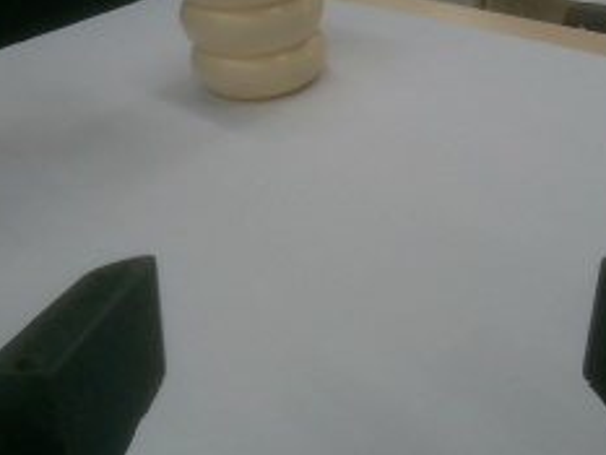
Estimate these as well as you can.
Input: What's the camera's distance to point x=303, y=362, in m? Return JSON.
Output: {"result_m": 0.229}
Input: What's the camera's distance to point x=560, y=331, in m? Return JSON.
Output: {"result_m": 0.226}
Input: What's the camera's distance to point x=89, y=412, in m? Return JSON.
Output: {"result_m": 0.074}
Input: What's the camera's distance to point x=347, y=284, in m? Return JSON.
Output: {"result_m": 0.260}
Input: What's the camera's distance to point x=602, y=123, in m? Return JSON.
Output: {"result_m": 0.346}
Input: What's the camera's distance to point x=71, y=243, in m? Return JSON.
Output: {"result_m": 0.305}
